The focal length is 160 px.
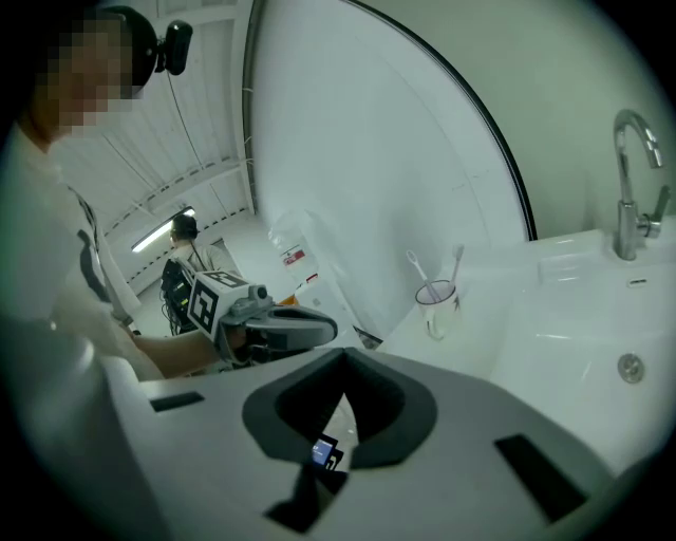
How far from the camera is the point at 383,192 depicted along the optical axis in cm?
57.3

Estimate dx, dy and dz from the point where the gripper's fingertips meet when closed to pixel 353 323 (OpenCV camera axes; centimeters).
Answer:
(16.0, 57.7, 162.2)

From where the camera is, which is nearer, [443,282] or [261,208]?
[443,282]

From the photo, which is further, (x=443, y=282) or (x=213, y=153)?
(x=213, y=153)

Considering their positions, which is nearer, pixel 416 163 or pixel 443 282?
pixel 443 282

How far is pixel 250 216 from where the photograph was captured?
3.426 meters

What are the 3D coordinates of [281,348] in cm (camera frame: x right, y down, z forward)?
(-6.5, 9.0, 16.2)

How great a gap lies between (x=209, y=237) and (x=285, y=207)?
2.903 metres

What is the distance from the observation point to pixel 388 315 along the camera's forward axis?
1.009 m

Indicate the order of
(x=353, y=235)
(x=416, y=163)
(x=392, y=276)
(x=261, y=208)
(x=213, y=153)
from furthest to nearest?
(x=261, y=208) > (x=213, y=153) > (x=353, y=235) > (x=392, y=276) > (x=416, y=163)

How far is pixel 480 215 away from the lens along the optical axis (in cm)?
33.5

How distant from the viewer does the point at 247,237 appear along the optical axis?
3.390 metres

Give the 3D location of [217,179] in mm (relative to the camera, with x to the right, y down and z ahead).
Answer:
(-1758, -1272, 1780)

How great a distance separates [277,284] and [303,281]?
2.546 metres

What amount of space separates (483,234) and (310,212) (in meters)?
1.114

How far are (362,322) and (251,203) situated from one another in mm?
3258

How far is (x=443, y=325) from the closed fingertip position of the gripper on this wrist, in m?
0.242

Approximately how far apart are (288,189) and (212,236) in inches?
123.09

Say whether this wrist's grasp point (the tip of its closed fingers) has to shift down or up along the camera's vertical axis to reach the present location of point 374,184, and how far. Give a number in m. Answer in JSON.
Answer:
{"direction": "up", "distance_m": 0.386}

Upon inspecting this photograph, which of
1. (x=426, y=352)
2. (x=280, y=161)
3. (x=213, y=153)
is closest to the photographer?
(x=426, y=352)

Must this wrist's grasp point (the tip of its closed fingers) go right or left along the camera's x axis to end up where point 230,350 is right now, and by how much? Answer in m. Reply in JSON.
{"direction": "left", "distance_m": 0.117}

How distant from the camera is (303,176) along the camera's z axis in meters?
1.009

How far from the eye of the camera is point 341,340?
1248 mm

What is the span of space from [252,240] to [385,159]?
11.991 ft

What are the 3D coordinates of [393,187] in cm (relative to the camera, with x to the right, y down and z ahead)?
(19.5, -29.1, 52.7)

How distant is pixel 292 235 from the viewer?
1.198 metres

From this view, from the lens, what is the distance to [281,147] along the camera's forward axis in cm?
104.7
